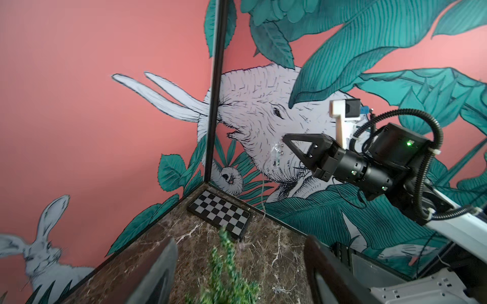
Edge to edge, the checkerboard spans 13 cm.
From one end to the other, the checkerboard is roughly 27 cm.
Looking through the camera, the checkerboard is about 79 cm away.
